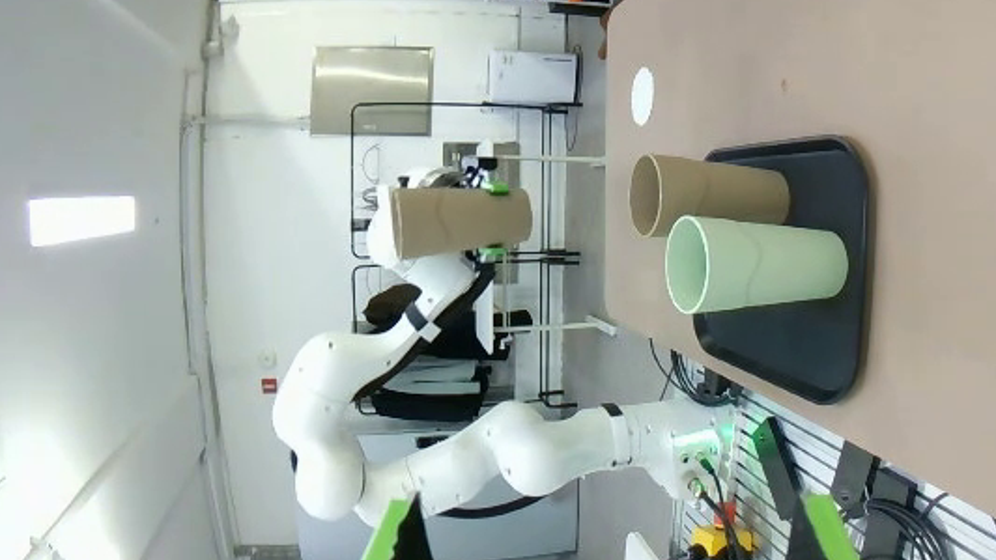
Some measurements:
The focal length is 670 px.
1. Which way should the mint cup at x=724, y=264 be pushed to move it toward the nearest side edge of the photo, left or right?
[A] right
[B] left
A
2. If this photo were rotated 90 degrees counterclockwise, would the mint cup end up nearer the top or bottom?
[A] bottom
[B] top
B
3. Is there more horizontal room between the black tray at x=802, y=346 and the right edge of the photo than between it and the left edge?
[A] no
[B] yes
A
